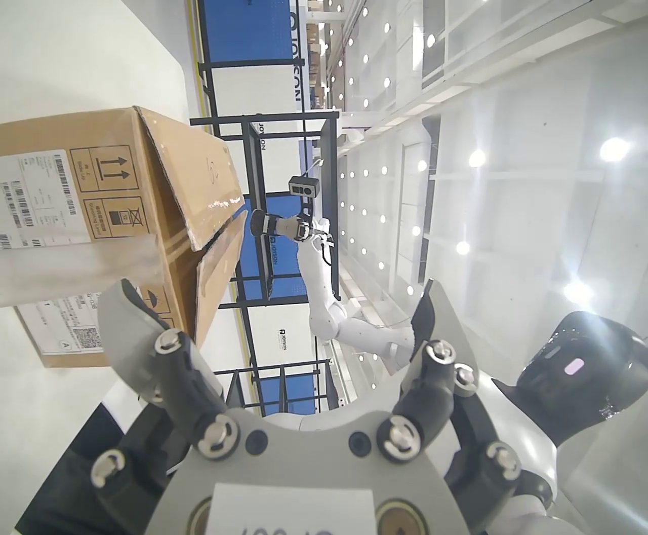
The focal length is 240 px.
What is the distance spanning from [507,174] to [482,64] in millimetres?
1706

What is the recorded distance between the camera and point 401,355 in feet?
2.161

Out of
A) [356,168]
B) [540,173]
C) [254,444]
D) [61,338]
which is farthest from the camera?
[356,168]

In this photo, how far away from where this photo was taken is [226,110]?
2679 mm

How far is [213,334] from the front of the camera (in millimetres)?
2595

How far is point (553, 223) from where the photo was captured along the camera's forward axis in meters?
3.459

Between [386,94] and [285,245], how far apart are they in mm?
4460

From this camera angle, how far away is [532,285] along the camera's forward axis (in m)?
3.801

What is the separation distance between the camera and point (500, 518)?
12.16 inches

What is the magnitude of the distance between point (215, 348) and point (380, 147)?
5758 mm

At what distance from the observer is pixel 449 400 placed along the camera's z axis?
65mm

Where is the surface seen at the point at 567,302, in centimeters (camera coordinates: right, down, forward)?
(393.3, 45.9, 343.2)

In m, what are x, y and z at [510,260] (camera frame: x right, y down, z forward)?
(3.472, -0.196, 4.057)

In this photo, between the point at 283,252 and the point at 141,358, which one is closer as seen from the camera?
the point at 141,358

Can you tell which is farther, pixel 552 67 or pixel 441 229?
pixel 441 229

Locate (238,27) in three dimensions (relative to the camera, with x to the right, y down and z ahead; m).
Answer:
(-0.768, -2.635, 2.439)

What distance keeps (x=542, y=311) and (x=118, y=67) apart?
17.560 ft

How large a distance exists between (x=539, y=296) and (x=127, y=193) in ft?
17.273

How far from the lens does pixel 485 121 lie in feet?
12.939

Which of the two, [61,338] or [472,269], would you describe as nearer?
[61,338]

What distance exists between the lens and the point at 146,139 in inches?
7.38

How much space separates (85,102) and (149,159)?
0.839 ft

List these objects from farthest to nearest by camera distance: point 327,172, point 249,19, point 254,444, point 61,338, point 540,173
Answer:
point 540,173 > point 249,19 > point 327,172 > point 61,338 > point 254,444
